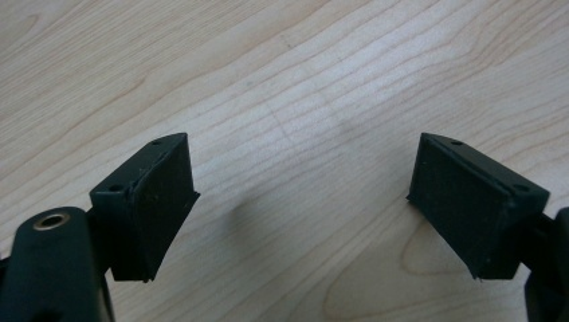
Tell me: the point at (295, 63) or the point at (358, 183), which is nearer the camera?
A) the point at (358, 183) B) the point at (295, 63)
A
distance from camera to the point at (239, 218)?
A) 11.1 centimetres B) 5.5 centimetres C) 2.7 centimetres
A
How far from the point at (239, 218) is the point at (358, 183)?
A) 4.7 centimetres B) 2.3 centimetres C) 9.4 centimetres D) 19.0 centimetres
A
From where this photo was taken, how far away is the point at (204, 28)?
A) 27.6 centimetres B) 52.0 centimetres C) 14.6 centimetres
C
